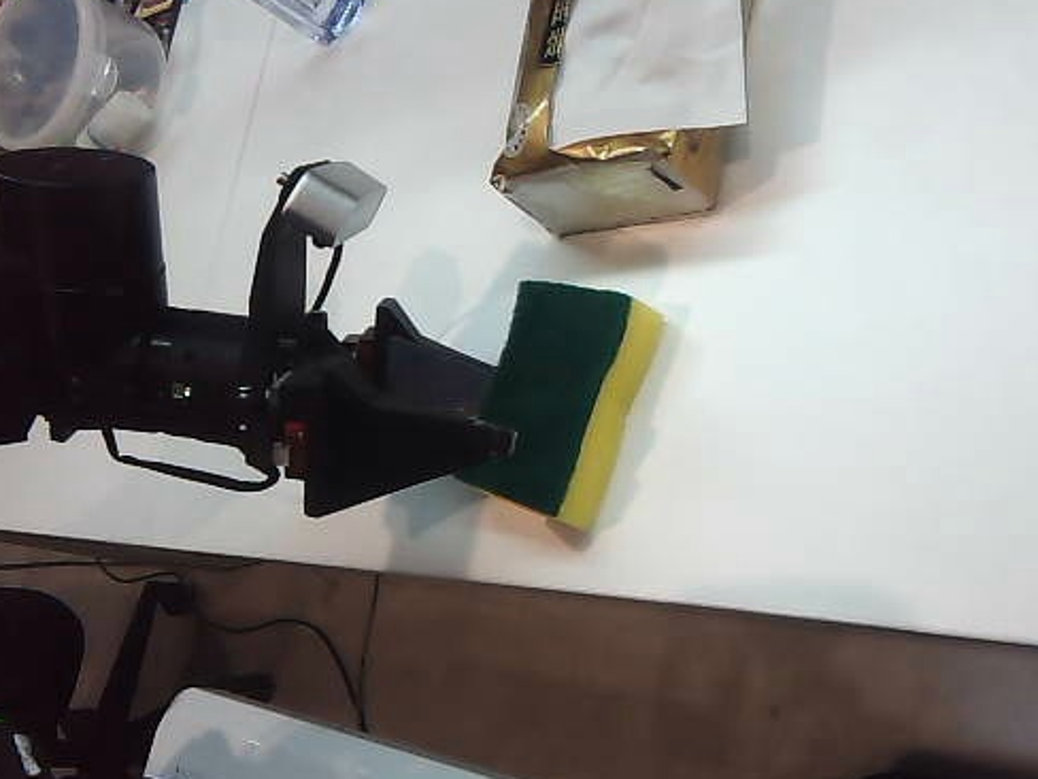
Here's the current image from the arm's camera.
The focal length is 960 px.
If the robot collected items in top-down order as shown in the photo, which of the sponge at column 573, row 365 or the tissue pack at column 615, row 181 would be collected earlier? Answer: The tissue pack.
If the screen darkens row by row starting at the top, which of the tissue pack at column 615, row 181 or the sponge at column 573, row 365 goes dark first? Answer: The tissue pack.
